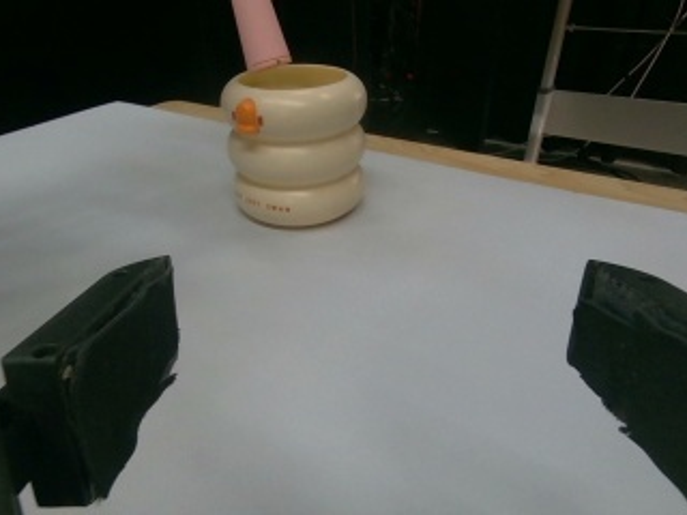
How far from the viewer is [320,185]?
0.328m

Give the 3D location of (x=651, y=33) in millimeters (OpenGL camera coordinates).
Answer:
(993, 725, -1534)

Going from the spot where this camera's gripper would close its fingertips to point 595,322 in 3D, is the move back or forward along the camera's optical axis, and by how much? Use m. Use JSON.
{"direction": "back", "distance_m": 0.027}

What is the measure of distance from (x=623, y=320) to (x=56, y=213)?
40.5 cm

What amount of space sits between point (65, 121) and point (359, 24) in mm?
1282

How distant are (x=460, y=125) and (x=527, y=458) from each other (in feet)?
6.001

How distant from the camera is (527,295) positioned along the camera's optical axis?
278 millimetres

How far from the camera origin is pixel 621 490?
0.586 feet

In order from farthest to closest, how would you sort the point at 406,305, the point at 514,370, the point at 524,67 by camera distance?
the point at 524,67
the point at 406,305
the point at 514,370

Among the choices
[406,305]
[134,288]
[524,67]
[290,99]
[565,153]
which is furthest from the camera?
[565,153]

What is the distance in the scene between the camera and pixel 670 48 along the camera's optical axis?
5.189 ft

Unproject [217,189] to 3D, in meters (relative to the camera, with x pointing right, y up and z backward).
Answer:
(-0.109, 0.059, -0.402)

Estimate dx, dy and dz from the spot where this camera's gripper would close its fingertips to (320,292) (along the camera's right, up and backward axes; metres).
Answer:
(-0.018, -0.015, -0.168)

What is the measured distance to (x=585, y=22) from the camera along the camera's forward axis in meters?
1.641

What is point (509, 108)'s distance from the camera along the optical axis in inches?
77.11

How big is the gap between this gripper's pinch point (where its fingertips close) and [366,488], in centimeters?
10.6

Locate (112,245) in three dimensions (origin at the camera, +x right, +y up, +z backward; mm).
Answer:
(-165, 9, -327)

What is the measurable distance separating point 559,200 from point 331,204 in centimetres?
18.6

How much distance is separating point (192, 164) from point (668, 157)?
2025 mm

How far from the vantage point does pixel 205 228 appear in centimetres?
34.7

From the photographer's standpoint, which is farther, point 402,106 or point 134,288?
point 402,106

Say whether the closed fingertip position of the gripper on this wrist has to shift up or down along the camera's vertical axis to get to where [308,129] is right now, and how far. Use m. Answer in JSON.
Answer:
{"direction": "up", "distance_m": 0.089}

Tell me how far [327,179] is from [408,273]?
0.289 ft

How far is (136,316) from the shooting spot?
0.075 m

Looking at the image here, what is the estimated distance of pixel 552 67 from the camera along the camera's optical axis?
149.4 centimetres

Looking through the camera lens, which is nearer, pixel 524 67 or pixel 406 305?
pixel 406 305

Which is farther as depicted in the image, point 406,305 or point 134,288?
point 406,305
